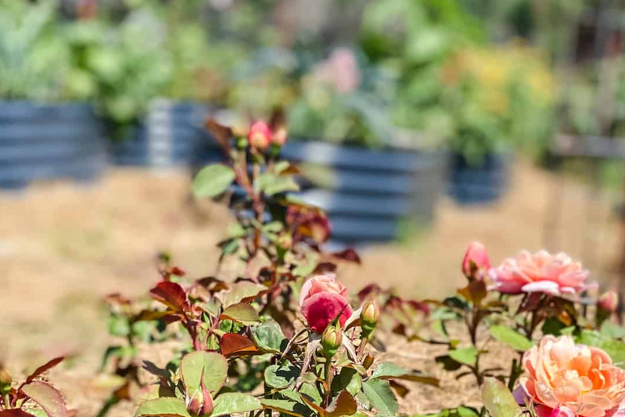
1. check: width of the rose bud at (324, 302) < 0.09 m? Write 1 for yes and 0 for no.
1
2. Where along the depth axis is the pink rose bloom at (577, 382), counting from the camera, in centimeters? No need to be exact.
The pink rose bloom at (577, 382) sits about 104 cm away.
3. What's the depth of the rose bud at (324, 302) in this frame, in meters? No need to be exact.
It's about 1.02 m away.
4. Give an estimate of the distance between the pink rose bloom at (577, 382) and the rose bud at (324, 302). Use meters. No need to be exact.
The distance is about 0.19 m.
